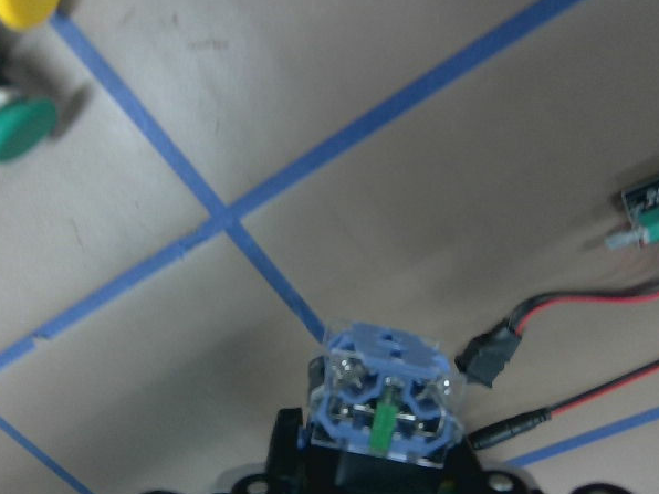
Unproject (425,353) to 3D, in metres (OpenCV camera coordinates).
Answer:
(0.024, 0.027, 0.130)

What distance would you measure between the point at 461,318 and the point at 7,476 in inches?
14.15

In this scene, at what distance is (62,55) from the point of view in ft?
0.782

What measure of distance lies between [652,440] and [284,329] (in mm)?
235

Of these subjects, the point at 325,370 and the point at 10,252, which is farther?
the point at 10,252

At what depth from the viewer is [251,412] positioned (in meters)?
0.331

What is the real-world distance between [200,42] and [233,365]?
18.5 centimetres

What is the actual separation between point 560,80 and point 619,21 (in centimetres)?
3.0

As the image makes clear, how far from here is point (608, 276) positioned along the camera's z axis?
0.871ft

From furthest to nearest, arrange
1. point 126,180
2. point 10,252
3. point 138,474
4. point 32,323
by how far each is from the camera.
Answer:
point 138,474 > point 32,323 > point 10,252 > point 126,180

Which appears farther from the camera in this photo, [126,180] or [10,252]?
[10,252]

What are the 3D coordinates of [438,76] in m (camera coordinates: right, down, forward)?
(0.048, -0.075, 0.229)

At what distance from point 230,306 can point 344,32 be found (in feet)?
0.521

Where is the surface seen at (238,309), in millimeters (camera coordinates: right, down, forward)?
(-53, 36, 295)

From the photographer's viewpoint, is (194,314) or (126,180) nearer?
(126,180)

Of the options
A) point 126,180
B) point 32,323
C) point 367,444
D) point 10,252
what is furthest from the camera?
point 32,323

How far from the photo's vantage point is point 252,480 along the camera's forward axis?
0.113 meters

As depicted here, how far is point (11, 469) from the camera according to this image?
14.88 inches

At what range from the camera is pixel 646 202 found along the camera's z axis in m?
0.238

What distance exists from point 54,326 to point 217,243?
0.409ft

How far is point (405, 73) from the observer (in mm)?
229

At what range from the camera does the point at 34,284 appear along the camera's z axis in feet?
0.980

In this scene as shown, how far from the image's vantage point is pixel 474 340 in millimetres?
286
